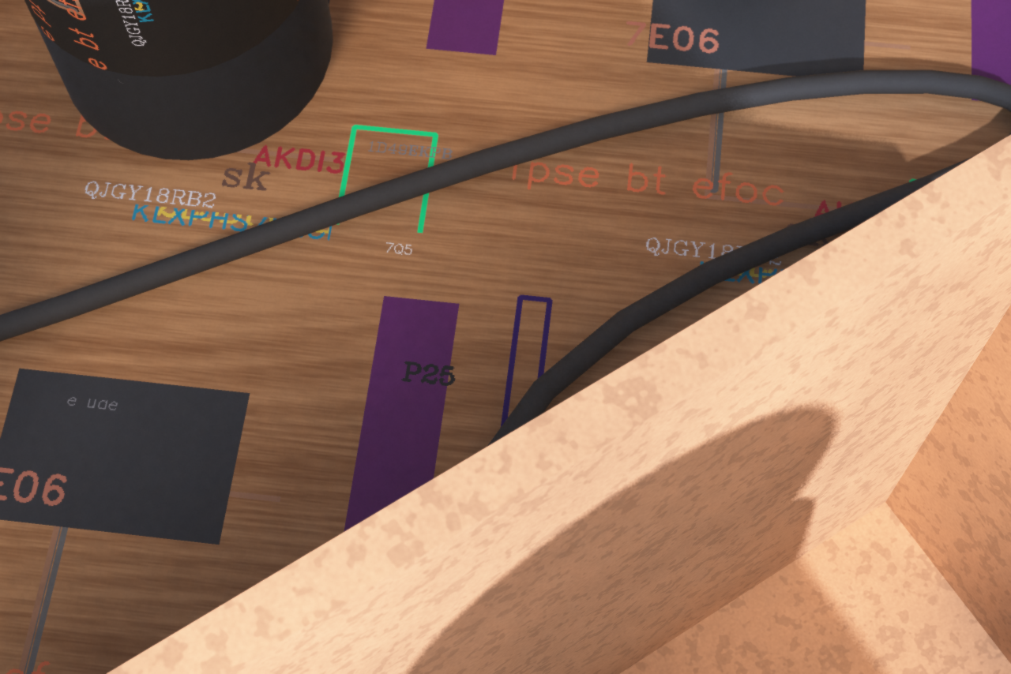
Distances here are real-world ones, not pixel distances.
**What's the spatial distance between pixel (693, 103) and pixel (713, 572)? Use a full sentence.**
Taking depth into account, pixel (693, 103) and pixel (713, 572) are 14.8 cm apart.

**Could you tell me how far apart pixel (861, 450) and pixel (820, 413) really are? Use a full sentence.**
The distance separating pixel (861, 450) and pixel (820, 413) is roughly 5.0 cm.

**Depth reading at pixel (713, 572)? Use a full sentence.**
The range from the camera to pixel (713, 572) is 33.2 cm.

